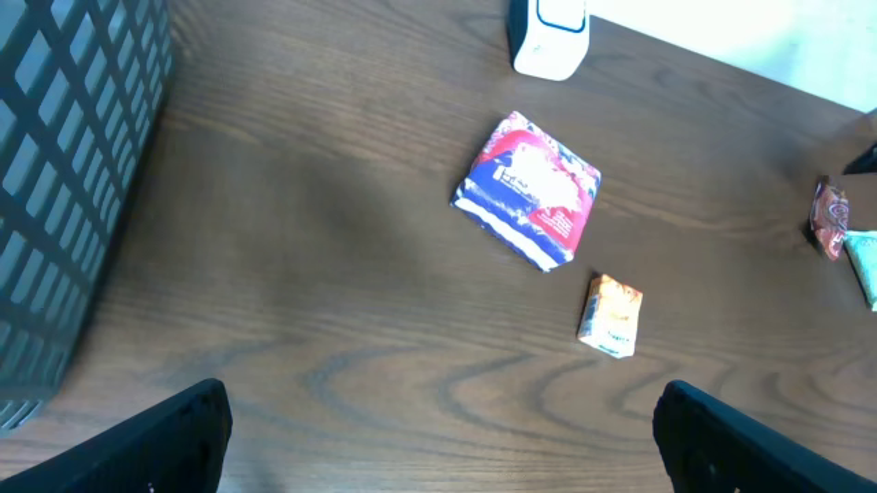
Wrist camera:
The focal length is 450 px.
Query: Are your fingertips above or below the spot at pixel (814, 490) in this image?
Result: Above.
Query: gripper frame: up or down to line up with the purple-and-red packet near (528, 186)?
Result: Down.
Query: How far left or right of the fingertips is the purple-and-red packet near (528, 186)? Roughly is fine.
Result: Right 9 centimetres.
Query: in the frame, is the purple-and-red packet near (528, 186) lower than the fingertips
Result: No.
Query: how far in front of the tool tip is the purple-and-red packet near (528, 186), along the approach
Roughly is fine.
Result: 37 centimetres.
